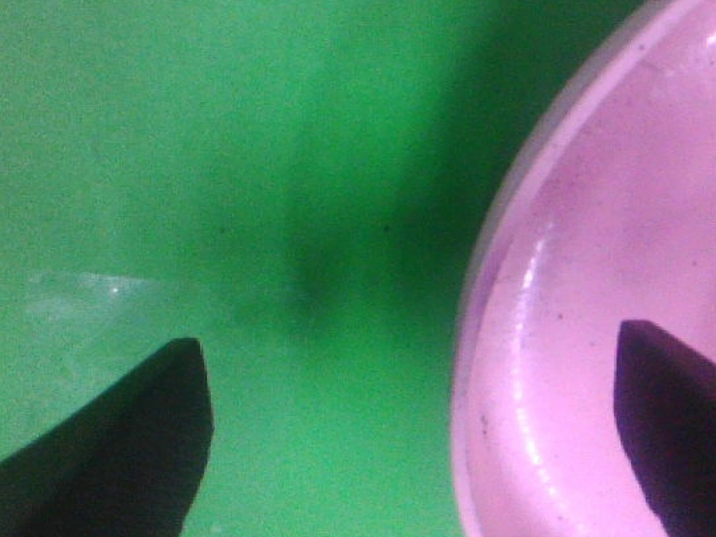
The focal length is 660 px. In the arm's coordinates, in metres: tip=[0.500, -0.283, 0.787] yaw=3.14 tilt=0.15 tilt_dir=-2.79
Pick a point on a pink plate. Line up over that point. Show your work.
Pink plate: pixel (662, 198)
Going straight down, the gripper lands at: (383, 313)
Gap right in the image ≈ 0.059 m
Gap up in the image ≈ 0.026 m
Image right, in the arm's axes = (cos(yaw), sin(yaw)) = (cos(3.14), sin(3.14)) = (-1.000, 0.002)
Image up, in the arm's axes = (-sin(yaw), cos(yaw)) = (-0.002, -1.000)
Move = gap right × image right + gap up × image up = 0.059 × (-1.000, 0.002) + 0.026 × (-0.002, -1.000) = (-0.059, -0.026) m
New position = tip + move = (0.500, -0.283) + (-0.059, -0.026) = (0.441, -0.309) m
Length of the move = √((-0.059)² + (-0.026)²) = 0.064 m
Already lined up (within 0.02 m)? 0.064 ≥ 0.02, so no
